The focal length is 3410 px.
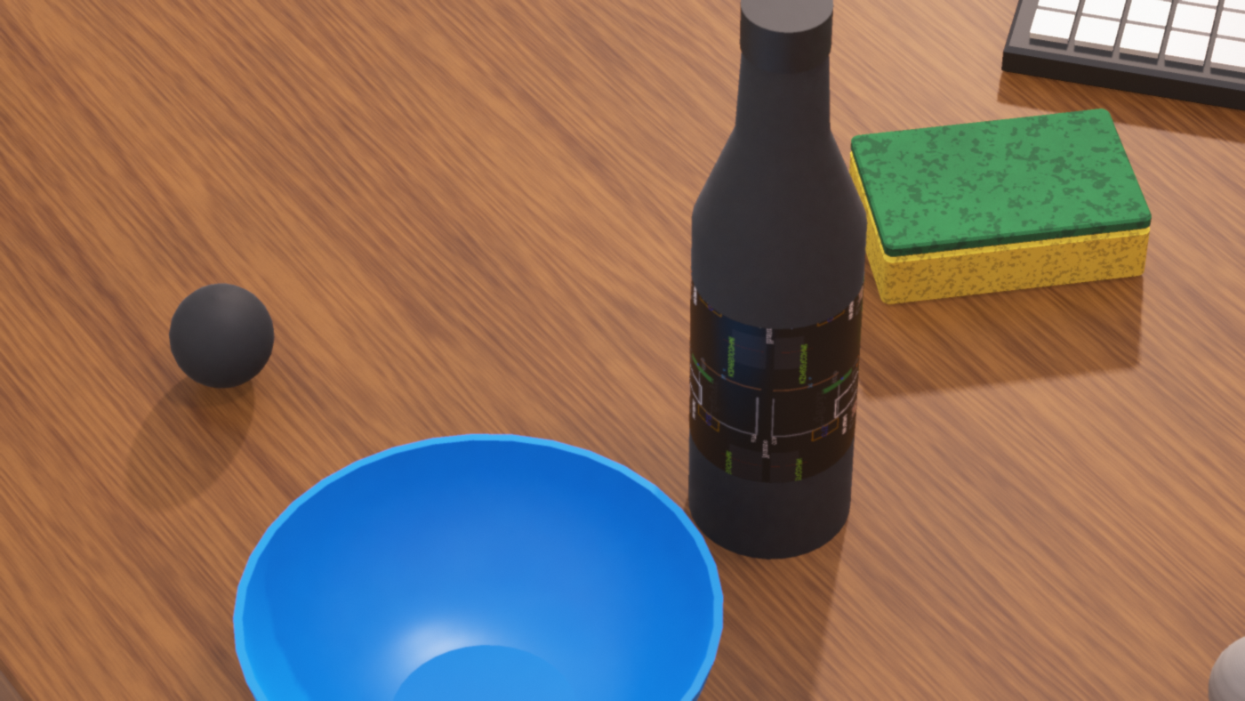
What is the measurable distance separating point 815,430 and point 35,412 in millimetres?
307

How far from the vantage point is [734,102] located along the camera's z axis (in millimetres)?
1425

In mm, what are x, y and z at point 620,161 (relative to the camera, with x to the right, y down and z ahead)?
(-1, -78, 1399)

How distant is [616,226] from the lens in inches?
53.92

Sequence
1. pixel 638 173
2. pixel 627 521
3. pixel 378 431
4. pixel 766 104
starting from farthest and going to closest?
pixel 638 173
pixel 378 431
pixel 627 521
pixel 766 104

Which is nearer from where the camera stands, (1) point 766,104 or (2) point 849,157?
(1) point 766,104

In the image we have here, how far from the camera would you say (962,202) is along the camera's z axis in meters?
1.331

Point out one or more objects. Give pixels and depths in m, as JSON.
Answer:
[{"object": "sponge", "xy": [1000, 205], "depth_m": 1.329}, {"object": "bottle", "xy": [776, 302], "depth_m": 1.150}]

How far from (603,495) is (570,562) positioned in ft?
0.095

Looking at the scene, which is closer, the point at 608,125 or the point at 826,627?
the point at 826,627

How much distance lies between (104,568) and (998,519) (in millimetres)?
327

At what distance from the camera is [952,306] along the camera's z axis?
52.54 inches

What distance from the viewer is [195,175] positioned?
4.572ft

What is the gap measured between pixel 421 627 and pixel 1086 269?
31.3 centimetres

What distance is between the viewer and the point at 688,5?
1.473 m

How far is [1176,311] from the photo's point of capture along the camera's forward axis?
1.332 m

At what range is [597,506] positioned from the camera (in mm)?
1197

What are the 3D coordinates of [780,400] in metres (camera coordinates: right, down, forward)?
(0.055, 0.017, 1.182)
